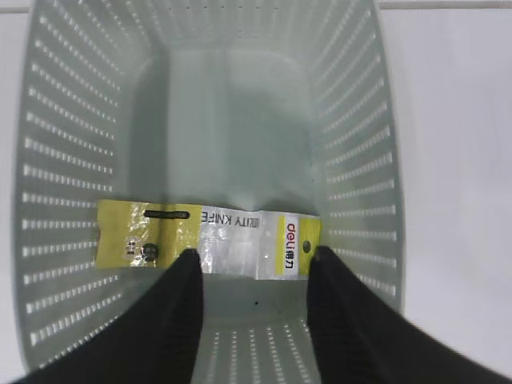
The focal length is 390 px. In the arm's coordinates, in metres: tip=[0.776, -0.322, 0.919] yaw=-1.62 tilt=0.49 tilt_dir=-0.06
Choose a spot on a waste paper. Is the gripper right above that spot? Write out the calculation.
Waste paper: pixel (209, 235)
Going straight down, the gripper lands at: (248, 231)
Gap right in the image ≈ -0.023 m
Gap up in the image ≈ -0.002 m
Image right, in the arm's axes = (cos(yaw), sin(yaw)) = (cos(-1.62), sin(-1.62)) = (-0.049, -0.999)
Image up, in the arm's axes = (-sin(yaw), cos(yaw)) = (0.999, -0.049)
Move = gap right · image right + gap up · image up = -0.023 · (-0.049, -0.999) + (-0.002) · (0.999, -0.049) = (-0.001, 0.023) m
Goal = tip + move = (0.776, -0.322) + (-0.001, 0.023) = (0.775, -0.299) m
Distance to move = √((-0.001)² + 0.023²) = 0.023 m
Lined up (within 0.02 m)? 0.023 ≥ 0.02, so no
